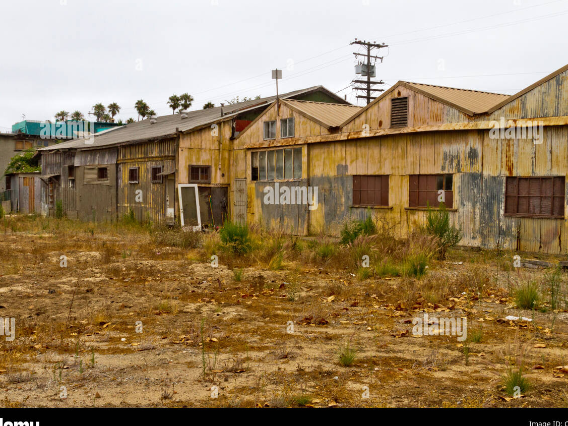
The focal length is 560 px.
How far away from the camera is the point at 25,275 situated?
1128 cm

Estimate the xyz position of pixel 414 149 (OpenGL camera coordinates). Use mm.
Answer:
(3884, 1881, -16635)

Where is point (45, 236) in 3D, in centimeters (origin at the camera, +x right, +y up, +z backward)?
(-836, -81, -1961)

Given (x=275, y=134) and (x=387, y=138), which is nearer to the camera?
(x=387, y=138)

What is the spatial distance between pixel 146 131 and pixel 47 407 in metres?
25.1

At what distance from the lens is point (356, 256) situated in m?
12.2

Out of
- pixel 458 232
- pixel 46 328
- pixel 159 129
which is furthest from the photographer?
pixel 159 129

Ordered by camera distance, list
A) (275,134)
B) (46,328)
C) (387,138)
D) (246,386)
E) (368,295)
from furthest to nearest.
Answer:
(275,134) > (387,138) > (368,295) > (46,328) > (246,386)

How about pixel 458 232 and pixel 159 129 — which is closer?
pixel 458 232

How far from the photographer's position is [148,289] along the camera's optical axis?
10.0 meters

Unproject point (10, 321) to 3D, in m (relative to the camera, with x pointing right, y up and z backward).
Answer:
(-3.63, -1.44, -7.43)

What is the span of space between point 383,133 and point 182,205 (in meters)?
9.09

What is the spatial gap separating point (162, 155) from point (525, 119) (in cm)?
1472

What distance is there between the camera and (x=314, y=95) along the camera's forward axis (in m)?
27.0

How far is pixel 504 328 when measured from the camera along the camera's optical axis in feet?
23.9

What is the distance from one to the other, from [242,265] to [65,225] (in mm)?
14241

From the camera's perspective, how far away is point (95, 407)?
440 cm

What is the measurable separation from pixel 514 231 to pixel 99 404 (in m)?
12.2

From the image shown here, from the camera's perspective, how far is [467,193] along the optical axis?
1524cm

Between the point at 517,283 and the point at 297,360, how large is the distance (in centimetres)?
576

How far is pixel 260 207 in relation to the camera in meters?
22.4

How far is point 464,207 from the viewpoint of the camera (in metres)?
15.3

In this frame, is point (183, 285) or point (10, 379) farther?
point (183, 285)
